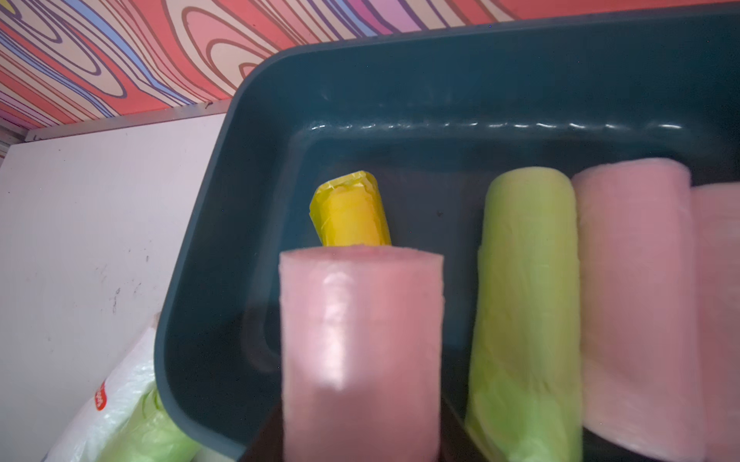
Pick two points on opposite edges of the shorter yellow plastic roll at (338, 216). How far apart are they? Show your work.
Actual span ≈ 5.3 cm
Opposite edges: (313, 223), (383, 206)
Apparent span = √((383 - 313)² + (223 - 206)²) = 72 px
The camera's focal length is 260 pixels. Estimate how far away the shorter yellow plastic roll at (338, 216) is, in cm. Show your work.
Distance from the camera = focal length × actual span / apparent span = 260 × 5.3 / 72 = 19.1 cm
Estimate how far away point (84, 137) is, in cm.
36.8
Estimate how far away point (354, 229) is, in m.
0.175
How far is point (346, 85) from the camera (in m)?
0.216
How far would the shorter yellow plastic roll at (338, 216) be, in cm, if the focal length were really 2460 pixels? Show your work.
Distance from the camera = focal length × actual span / apparent span = 2460 × 5.3 / 72 = 181.1 cm
